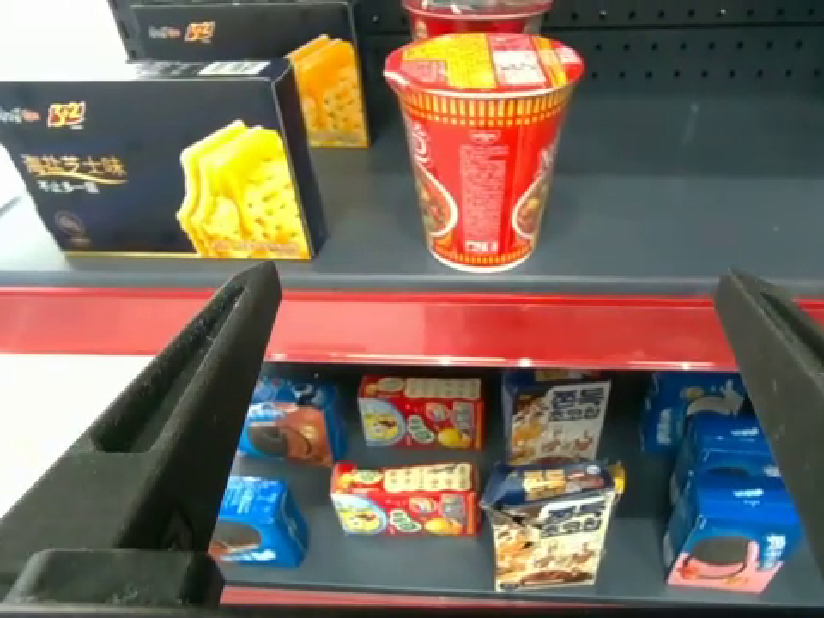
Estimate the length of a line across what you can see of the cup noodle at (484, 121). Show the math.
Actual span ≈ 11.6 cm
Opposite edges: (484, 35), (484, 272)
Span in pixels = 272 − 35 = 237 px
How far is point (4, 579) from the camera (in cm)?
6.3
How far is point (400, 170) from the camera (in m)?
0.37
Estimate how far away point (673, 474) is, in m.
0.58
